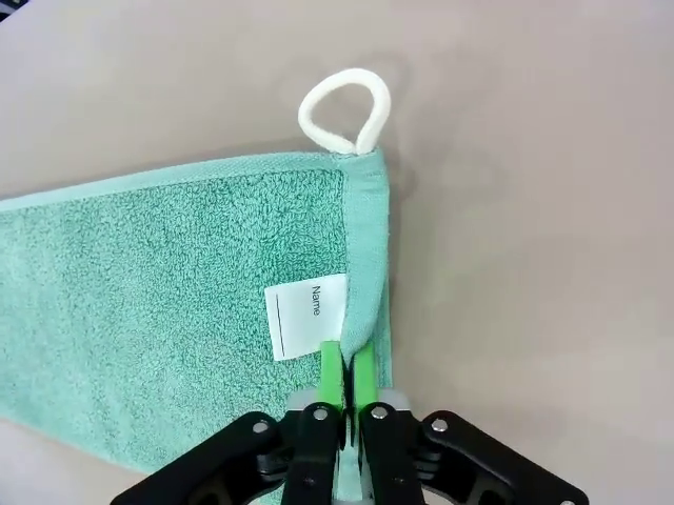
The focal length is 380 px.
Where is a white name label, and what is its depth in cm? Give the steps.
Location: (305, 316)
Edges: (269, 323), (345, 312)
Apparent span = √((345 − 269)² + (323 − 312)²) = 77 px
True span ≈ 2.9 cm
Depth = focal length × true span / apparent span = 380 × 2.9 / 77 = 14.3 cm
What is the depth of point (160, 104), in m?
0.15
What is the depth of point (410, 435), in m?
0.10
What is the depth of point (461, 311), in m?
0.15
